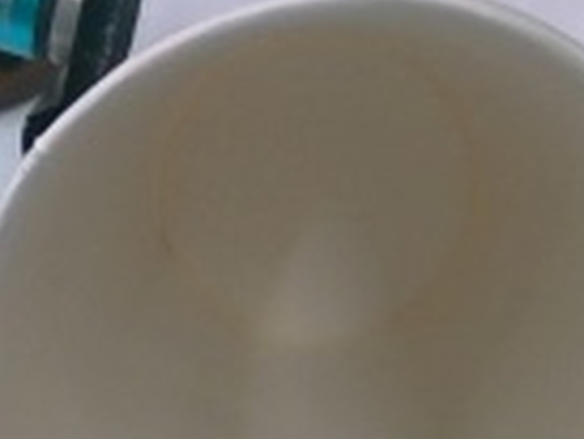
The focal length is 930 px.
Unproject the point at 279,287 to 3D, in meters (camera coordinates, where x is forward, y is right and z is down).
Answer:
(0.139, -0.002, 0.010)

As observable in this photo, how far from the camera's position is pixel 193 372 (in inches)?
5.07

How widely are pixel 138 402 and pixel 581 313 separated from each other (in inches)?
2.16

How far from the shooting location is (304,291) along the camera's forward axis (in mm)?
139

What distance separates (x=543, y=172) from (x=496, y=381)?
0.099ft

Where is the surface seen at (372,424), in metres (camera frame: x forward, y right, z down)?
(0.130, 0.011, 0.029)

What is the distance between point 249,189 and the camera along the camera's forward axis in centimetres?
13.1

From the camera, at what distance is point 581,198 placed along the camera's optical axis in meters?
0.10

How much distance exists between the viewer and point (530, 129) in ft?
0.32

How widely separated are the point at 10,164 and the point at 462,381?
0.17m

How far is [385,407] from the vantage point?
13.1cm

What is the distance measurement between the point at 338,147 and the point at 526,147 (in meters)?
0.03

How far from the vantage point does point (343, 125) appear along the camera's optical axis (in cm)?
12.1

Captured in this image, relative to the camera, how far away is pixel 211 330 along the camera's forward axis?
5.34 inches

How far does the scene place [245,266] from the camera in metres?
0.14

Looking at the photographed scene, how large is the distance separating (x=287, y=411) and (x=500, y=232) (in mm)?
40

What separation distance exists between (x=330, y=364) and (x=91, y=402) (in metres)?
0.04

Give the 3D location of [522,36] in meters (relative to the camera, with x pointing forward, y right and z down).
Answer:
(0.082, 0.019, -0.015)
